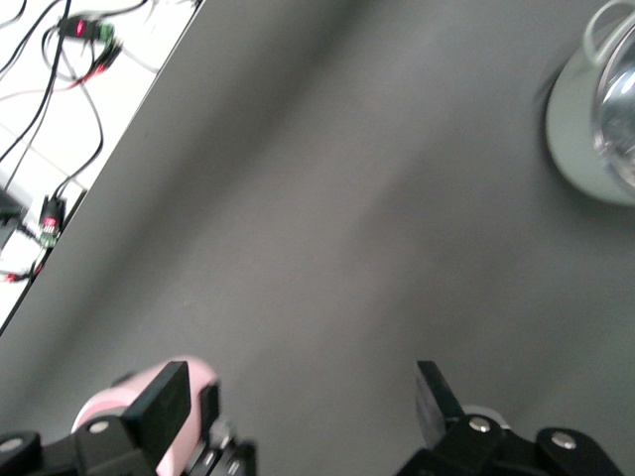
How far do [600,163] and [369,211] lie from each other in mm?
301

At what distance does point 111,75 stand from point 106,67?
1.4 centimetres

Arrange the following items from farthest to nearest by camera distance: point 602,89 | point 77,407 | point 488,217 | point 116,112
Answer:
point 77,407
point 116,112
point 488,217
point 602,89

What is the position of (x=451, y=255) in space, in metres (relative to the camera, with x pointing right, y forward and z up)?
(0.207, 0.605, -0.025)

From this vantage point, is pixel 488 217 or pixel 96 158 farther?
pixel 96 158

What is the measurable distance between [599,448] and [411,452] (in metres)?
0.682

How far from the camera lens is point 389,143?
1.906 feet

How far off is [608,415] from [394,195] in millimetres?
510

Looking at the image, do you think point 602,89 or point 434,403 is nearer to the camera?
point 434,403

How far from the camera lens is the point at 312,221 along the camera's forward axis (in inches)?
24.39

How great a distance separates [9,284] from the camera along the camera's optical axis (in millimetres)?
708

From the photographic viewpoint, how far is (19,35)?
615mm

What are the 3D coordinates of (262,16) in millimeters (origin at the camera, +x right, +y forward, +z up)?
(-86, 566, 331)

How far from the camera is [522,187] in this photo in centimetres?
57.2

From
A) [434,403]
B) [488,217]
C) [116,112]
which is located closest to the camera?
[434,403]

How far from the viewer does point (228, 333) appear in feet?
2.225

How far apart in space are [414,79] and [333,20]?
146 mm

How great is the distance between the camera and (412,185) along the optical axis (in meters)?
0.590

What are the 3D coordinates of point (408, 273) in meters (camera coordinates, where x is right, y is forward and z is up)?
(0.141, 0.619, -0.054)

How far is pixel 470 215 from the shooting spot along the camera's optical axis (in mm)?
589

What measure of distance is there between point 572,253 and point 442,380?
56.8 centimetres

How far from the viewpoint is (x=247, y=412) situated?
2.319 feet
